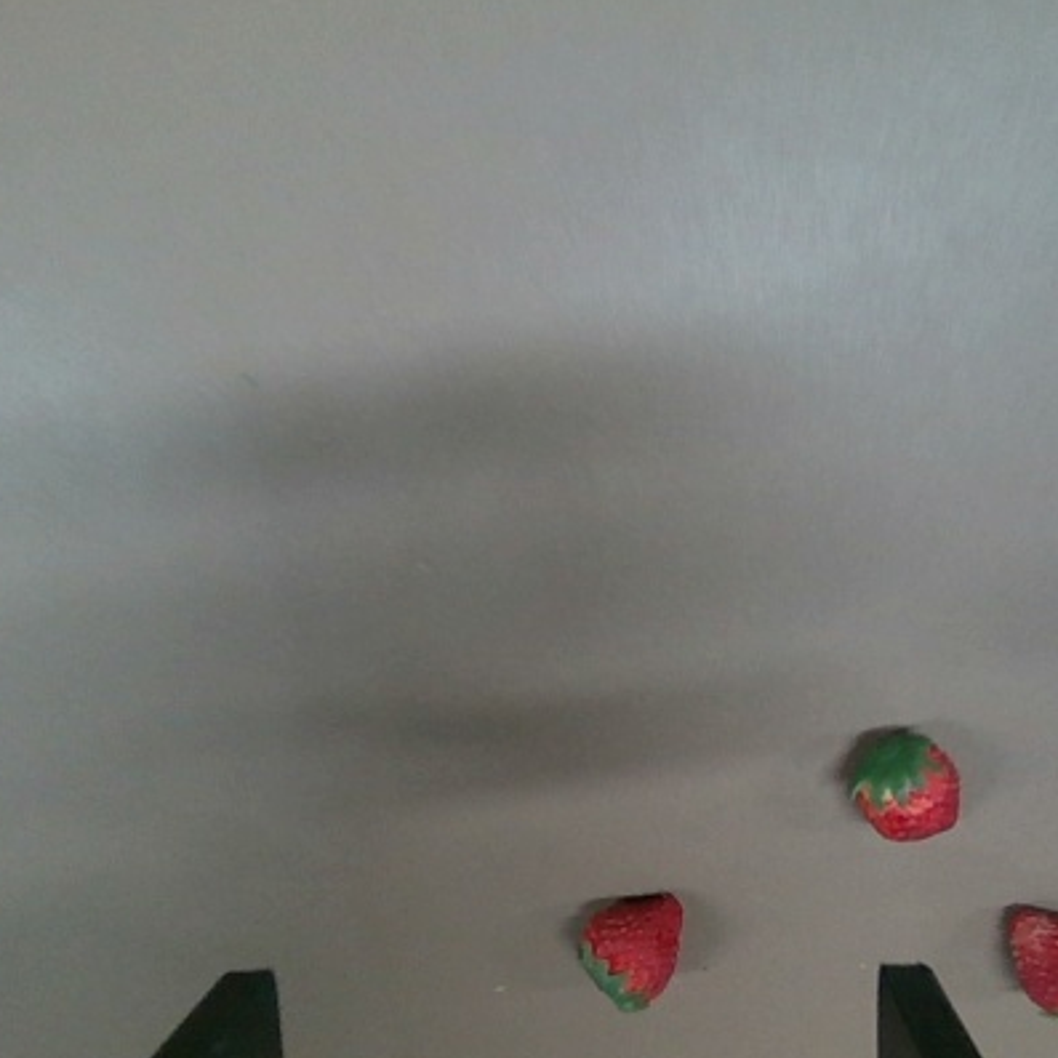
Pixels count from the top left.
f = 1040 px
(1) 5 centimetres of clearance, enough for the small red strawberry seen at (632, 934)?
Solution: yes
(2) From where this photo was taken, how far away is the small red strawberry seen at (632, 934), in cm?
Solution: 33.0 centimetres
